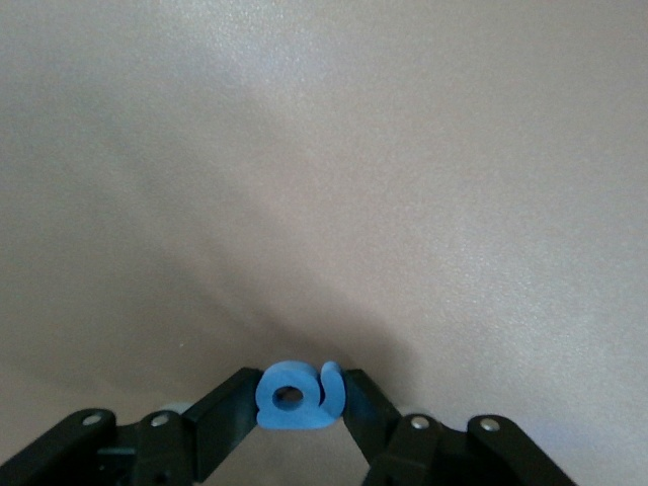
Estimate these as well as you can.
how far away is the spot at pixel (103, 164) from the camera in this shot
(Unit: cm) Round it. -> In this image, the depth of the spot at pixel (103, 164) is roughly 14 cm.
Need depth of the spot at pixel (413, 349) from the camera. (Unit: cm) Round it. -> The range from the camera to the spot at pixel (413, 349) is 15 cm.
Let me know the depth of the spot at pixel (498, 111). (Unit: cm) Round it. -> The z-distance from the camera to the spot at pixel (498, 111) is 14 cm.
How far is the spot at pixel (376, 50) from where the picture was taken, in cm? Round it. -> The distance from the camera to the spot at pixel (376, 50) is 14 cm.
